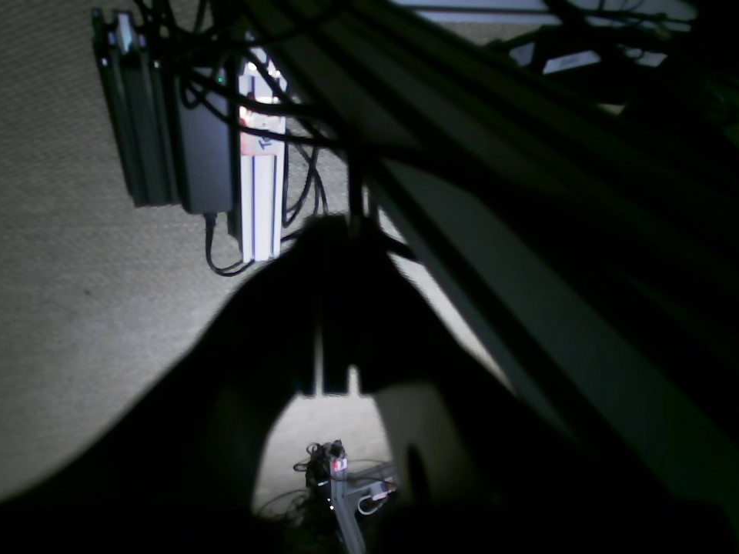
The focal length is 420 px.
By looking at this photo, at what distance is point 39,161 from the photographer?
1.696 ft

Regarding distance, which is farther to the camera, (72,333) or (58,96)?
(72,333)

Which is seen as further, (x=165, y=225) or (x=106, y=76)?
(x=165, y=225)

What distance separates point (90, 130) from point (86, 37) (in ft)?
0.366

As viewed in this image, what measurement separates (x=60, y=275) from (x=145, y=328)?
0.181 meters

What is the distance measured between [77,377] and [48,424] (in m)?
0.170

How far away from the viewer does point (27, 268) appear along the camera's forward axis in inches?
23.74

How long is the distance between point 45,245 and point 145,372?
354 millimetres

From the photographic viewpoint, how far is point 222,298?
0.786m

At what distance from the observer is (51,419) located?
834 millimetres

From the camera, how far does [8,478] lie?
0.911m

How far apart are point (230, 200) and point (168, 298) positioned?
26.9cm

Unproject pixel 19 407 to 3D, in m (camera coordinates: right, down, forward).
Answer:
(-0.701, 0.262, 0.777)

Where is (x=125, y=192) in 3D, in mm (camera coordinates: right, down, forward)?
(-357, -123, 586)

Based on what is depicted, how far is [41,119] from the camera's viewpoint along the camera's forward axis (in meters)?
0.488

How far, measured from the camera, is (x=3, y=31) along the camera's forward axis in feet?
1.391

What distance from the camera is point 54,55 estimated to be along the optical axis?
0.454m

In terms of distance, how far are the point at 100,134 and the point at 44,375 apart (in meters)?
0.515

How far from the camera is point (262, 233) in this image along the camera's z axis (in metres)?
0.653

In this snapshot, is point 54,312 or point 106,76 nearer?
point 106,76

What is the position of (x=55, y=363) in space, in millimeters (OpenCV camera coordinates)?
(-594, 164, 740)
